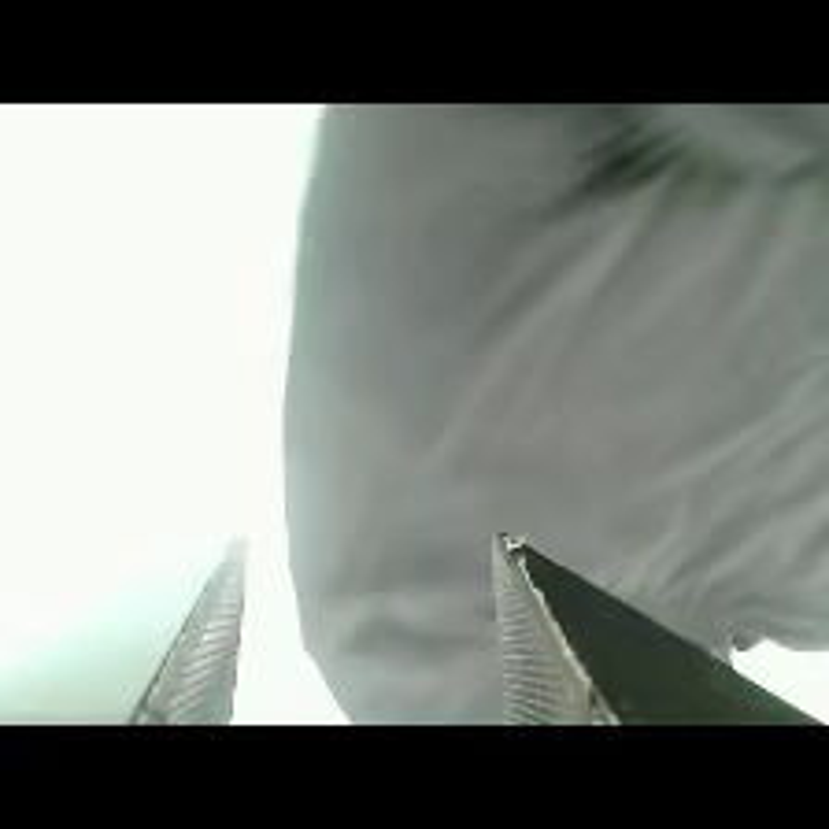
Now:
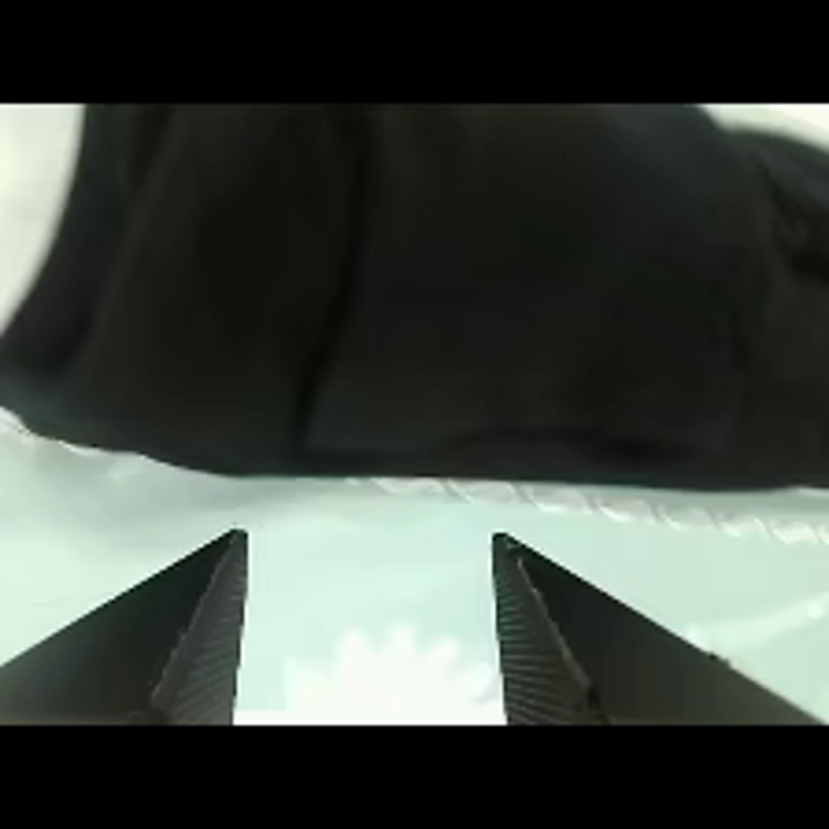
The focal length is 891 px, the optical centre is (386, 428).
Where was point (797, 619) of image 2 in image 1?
out of view
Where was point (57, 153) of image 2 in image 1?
out of view
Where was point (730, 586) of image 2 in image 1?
out of view
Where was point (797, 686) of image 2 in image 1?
out of view
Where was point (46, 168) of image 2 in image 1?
out of view
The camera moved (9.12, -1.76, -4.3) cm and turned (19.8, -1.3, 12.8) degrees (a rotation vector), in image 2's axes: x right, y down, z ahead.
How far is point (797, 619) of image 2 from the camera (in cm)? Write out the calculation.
Same point in image 1: out of view, so can't triangulate
Depth by eye ≈ 41.5 cm
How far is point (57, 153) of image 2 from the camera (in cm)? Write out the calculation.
Same point in image 1: out of view, so can't triangulate
Depth by eye ≈ 24.3 cm
